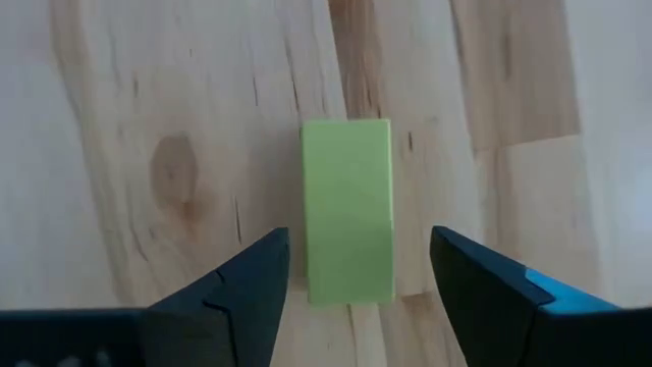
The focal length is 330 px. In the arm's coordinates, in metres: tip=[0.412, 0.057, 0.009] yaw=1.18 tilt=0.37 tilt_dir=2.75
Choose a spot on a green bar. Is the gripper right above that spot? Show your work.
Green bar: at (347, 210)
Spot straight below the gripper: (361, 240)
Error right in the picture ≈ -0.004 m
Error up in the picture ≈ 0.010 m
Picture right, in the arm's axes = (cos(yaw), sin(yaw)) = (cos(1.18), sin(1.18)) = (0.381, 0.925)
Picture up, in the arm's axes = (-sin(yaw), cos(yaw)) = (-0.925, 0.381)
Move = error right × picture right + error up × picture up = -0.004 × (0.381, 0.925) + 0.010 × (-0.925, 0.381) = (-0.011, 0.000) m
Target = tip + move = (0.412, 0.057) + (-0.011, 0.000) = (0.401, 0.057) m
Length of the move = √((-0.011)² + 0.000²) = 0.011 m
Lined up (within 0.02 m)? 0.011 < 0.02, so yes
